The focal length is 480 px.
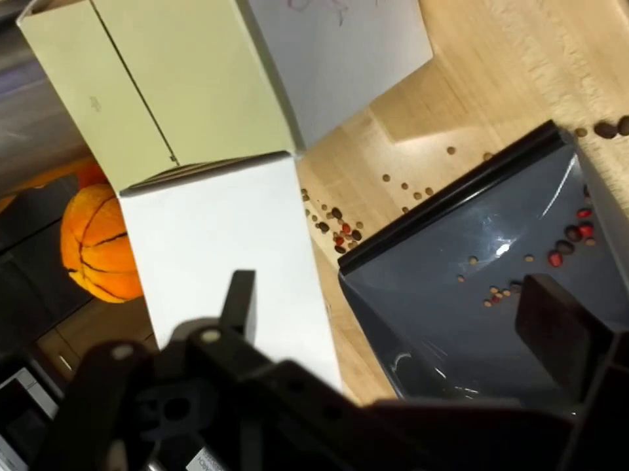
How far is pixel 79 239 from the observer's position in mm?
530

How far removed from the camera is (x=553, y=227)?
319mm

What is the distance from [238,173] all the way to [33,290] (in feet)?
7.540

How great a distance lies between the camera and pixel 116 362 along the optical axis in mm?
99

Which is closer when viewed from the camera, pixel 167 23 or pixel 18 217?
pixel 167 23

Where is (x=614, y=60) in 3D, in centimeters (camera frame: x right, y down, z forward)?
(15.9, -9.3, 25.9)

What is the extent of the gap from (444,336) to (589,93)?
0.772 ft

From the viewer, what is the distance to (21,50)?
1.253ft

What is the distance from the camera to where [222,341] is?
0.110 metres

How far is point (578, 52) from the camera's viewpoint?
0.873ft

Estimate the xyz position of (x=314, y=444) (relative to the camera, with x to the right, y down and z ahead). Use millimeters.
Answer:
(0, 34, 77)

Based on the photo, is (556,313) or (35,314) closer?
(556,313)

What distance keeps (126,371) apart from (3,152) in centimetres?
34.6

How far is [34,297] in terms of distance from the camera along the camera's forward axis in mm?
2130

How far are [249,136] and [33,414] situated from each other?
84.20 inches

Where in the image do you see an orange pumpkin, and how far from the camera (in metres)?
[101,245], 0.526 metres

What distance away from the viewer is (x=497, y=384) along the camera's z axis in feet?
1.412

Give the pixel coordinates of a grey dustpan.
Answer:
[439,314]

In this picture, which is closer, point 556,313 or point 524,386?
point 556,313

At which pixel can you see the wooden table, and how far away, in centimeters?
(511, 72), 28.9 centimeters
